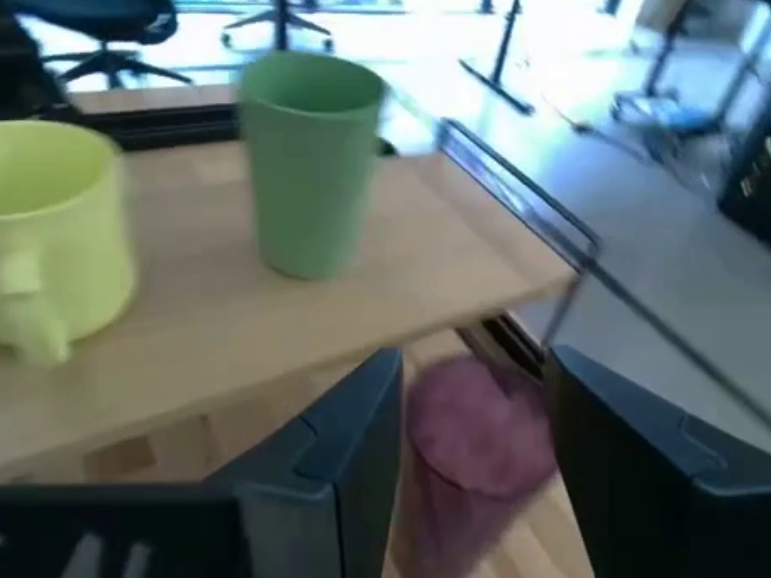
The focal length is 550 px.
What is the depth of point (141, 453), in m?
0.404
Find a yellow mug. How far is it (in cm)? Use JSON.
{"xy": [2, 188], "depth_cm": 28.0}
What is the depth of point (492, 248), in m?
0.427
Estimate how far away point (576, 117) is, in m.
3.312
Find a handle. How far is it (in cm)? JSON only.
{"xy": [39, 338], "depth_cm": 23.4}
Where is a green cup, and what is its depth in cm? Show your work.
Location: (310, 95)
Opposite edges: (284, 271), (317, 55)
Span in pixels = √((317 - 284)² + (271 - 55)²) = 219 px
True span ≈ 13.5 cm
Depth = focal length × true span / span in pixels = 550 × 13.5 / 219 = 33.9 cm
